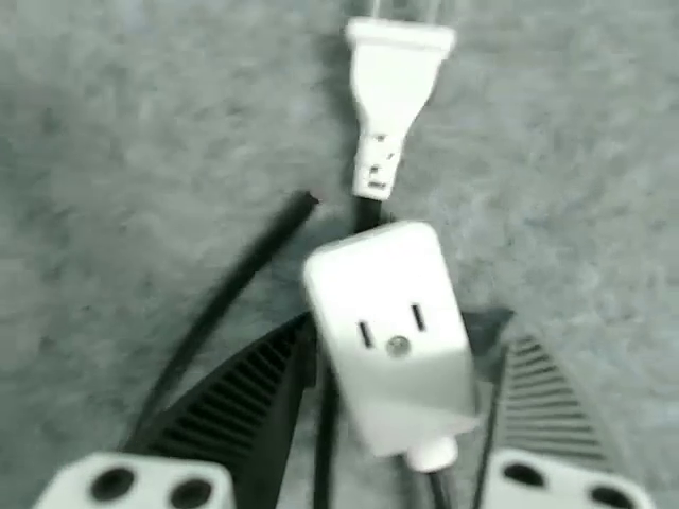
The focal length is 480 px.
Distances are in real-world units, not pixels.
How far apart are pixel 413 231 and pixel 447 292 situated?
0.015 metres

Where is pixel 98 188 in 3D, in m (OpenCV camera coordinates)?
(-0.062, -0.018, 0.126)

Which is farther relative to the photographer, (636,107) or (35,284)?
(35,284)

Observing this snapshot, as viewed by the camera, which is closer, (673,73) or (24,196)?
(673,73)

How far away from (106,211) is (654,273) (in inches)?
5.28

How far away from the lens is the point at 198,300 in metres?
0.125

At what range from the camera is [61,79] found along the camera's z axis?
0.123 meters

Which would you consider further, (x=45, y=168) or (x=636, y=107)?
(x=45, y=168)

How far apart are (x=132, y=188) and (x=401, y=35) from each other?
0.076m

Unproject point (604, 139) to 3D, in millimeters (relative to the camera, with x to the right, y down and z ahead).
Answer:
(59, -26, 107)

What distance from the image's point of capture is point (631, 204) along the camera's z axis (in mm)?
108

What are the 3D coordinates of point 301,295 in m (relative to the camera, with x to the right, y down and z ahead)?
(-0.009, 0.010, 0.122)

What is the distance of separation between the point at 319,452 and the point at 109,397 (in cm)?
6.0

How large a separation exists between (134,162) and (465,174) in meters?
0.083

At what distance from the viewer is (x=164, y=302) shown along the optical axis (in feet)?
0.417

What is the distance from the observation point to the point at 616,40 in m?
0.104

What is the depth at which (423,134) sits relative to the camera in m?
0.112

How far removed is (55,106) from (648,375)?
6.32 inches

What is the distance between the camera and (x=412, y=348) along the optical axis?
0.338 ft

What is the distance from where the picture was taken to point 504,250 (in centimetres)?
11.3

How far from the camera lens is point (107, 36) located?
0.394ft
